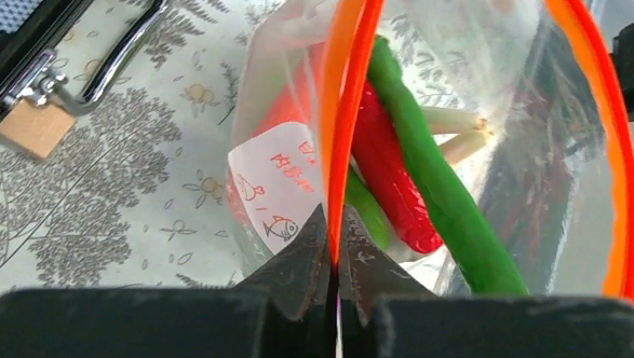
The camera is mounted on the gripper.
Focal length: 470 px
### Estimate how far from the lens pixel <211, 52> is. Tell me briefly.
The camera is separated from pixel <211, 52> by 30.9 centimetres.

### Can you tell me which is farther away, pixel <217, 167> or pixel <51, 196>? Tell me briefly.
Seen from the camera, of pixel <217, 167> and pixel <51, 196> the further one is pixel <217, 167>.

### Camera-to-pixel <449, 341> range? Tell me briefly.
Measured from the camera, pixel <449, 341> is 3.2 centimetres away.

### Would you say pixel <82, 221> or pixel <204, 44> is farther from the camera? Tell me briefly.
Of pixel <82, 221> and pixel <204, 44>, the one sitting further away is pixel <204, 44>.

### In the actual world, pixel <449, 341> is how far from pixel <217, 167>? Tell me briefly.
The straight-line distance between pixel <449, 341> and pixel <217, 167> is 28.7 centimetres.

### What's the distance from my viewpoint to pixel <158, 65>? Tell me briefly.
From the viewpoint of this photo, pixel <158, 65> is 29.1 centimetres away.

